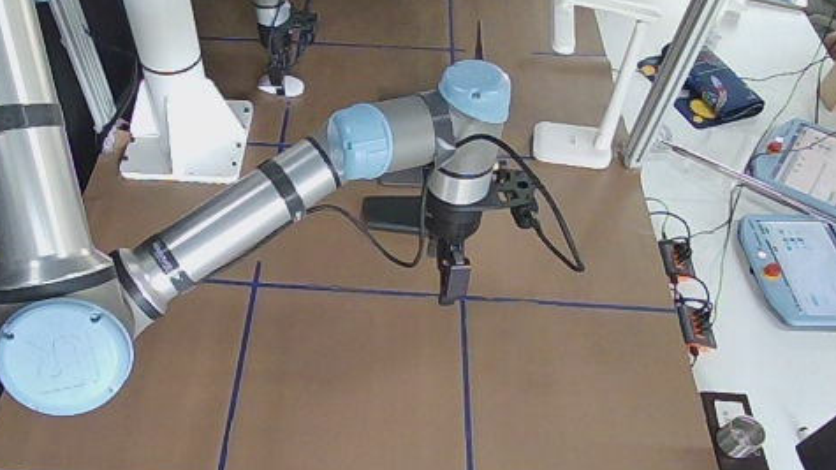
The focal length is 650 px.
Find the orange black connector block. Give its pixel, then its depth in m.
(692, 298), 1.343 m
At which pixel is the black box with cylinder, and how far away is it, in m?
(738, 435), 1.083 m
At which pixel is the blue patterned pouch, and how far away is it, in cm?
(713, 90), 171.6 cm
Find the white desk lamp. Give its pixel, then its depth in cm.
(576, 145), 144.8 cm
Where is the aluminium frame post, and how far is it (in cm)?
(634, 154), 140.9 cm
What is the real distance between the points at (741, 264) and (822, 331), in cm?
20.2
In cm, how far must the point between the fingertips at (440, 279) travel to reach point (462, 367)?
27.4
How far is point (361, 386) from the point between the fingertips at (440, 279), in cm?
28.5
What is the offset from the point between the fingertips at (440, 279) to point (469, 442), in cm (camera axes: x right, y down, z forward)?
6.7, 26.3, 13.6
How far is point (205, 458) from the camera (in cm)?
105.2
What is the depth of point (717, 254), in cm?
143.1
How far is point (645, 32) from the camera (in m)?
1.23
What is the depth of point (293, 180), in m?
0.78
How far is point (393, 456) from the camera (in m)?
1.05
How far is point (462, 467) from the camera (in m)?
1.04
